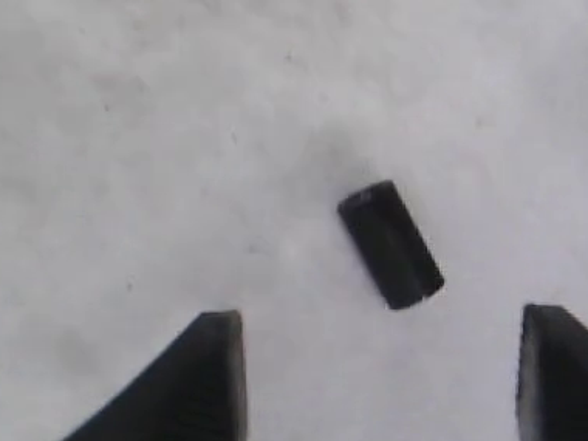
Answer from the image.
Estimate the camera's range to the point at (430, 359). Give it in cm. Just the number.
22

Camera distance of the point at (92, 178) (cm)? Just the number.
19

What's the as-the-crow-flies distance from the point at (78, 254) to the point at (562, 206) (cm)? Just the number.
15

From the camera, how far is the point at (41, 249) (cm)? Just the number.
19

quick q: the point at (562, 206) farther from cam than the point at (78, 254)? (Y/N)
Y

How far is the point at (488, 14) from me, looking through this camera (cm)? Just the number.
24

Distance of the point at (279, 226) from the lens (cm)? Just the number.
21

